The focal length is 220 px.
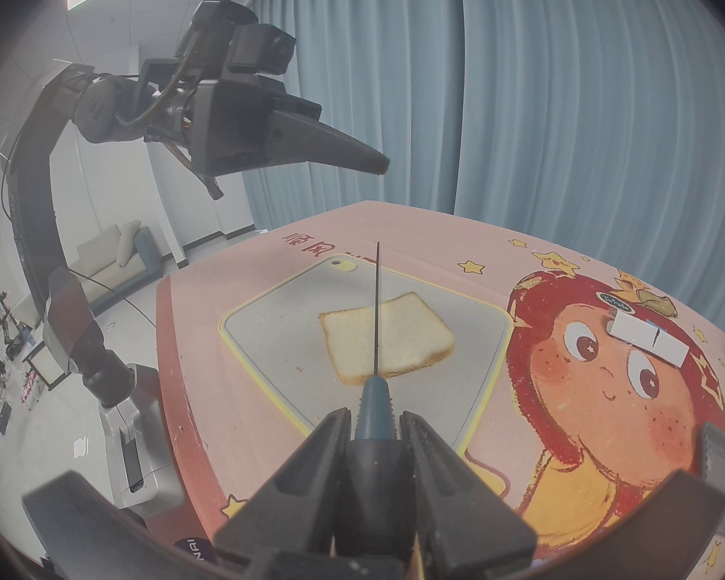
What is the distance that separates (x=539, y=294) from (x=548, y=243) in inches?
8.39

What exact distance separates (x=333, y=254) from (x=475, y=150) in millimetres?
804

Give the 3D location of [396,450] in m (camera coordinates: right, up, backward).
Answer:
(0.010, -0.051, -0.059)

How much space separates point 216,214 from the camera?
2816 mm

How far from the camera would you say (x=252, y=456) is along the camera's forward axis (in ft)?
0.360

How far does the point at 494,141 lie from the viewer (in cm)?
68.5

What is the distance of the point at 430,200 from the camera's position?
3.274 feet

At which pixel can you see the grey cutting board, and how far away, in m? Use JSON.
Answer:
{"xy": [283, 356], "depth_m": 0.176}

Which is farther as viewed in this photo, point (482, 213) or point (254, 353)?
point (482, 213)

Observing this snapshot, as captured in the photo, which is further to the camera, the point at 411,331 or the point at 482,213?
the point at 482,213

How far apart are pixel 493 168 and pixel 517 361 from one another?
90.0 centimetres

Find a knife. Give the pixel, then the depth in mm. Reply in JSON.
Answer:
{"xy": [375, 316], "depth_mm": 198}

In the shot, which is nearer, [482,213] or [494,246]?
[494,246]

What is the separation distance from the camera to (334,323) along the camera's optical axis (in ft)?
0.623

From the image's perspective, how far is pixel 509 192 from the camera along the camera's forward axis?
28.28 inches

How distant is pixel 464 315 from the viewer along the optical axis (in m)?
0.198

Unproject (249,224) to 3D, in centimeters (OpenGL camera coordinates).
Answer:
(-168.6, 97.8, -303.4)

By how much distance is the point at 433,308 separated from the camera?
210 millimetres

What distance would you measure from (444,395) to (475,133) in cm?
96.4
